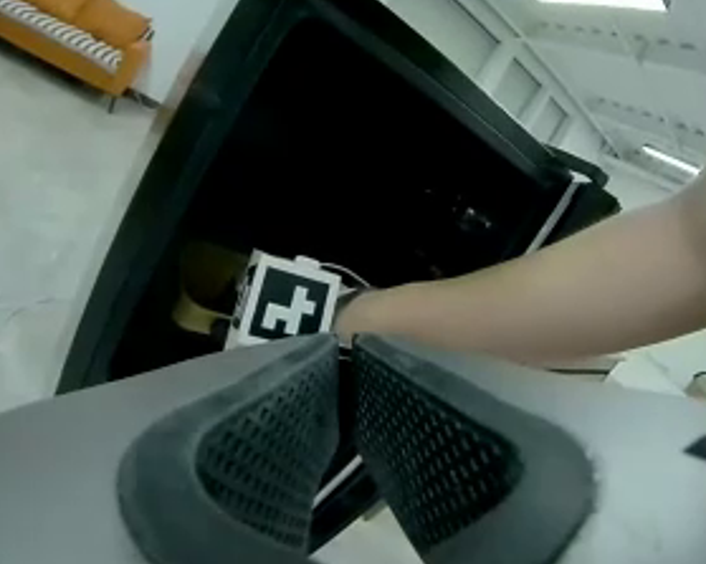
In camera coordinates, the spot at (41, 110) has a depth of 1.73 m.
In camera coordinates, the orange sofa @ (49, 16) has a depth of 1.81 m.
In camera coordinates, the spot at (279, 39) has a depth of 0.19 m.
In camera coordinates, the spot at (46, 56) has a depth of 1.88 m.
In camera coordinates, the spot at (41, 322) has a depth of 1.07 m.
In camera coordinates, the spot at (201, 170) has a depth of 0.23 m.
